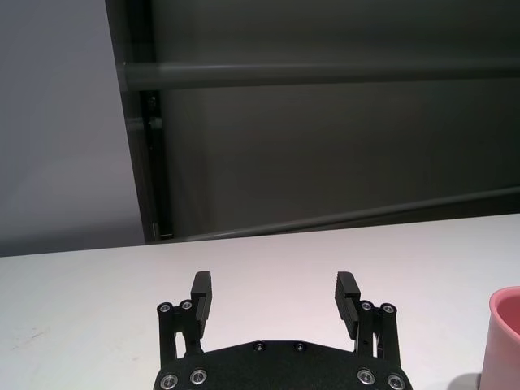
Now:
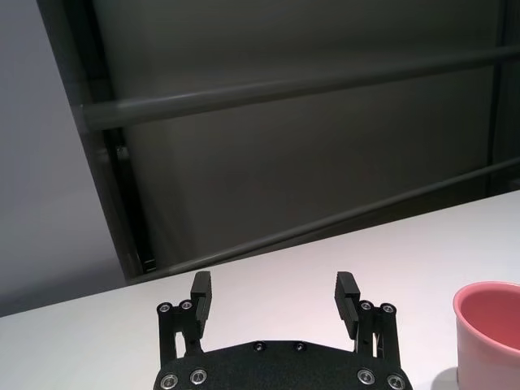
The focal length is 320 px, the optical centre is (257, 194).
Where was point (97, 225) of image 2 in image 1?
[125, 182]
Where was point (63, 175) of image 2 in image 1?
[99, 127]
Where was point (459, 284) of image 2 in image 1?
[487, 292]
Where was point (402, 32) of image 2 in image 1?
[459, 29]
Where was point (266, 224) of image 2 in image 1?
[287, 210]
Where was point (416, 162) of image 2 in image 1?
[451, 169]
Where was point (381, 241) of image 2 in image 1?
[407, 239]
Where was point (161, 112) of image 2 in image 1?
[200, 80]
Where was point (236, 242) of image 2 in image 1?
[254, 224]
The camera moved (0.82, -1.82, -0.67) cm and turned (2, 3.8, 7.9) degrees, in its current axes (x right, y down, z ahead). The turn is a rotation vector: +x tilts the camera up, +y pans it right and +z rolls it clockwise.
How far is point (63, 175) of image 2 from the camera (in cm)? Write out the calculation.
Same point in image 1: (99, 127)
Lens distortion: small
Corrected for the turn = (99, 127) rotated by (-2, -3.8, -7.9) degrees = (65, 161)
Parallax in y = 161 - 175 = -14 px
Pixels from centre = 161 - 194 = -33 px
Depth = (focal length * move down - pixels from centre * move ahead) / parallax = (320 * (-1.82) - (-33) * (-0.67)) / (-14) = (-582.4 - 22.11) / (-14) = -604.51 / (-14) = 43.2 cm
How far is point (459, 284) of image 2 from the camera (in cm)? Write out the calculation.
Same point in image 1: (487, 292)
Lens distortion: small
Corrected for the turn = (487, 292) rotated by (-2, -3.8, -7.9) degrees = (470, 269)
Parallax in y = 269 - 284 = -15 px
Pixels from centre = 269 - 194 = 75 px
Depth = (focal length * move down - pixels from centre * move ahead) / parallax = (320 * (-1.82) - 75 * (-0.67)) / (-15) = (-582.4 - (-50.25)) / (-15) = -532.15 / (-15) = 35.5 cm
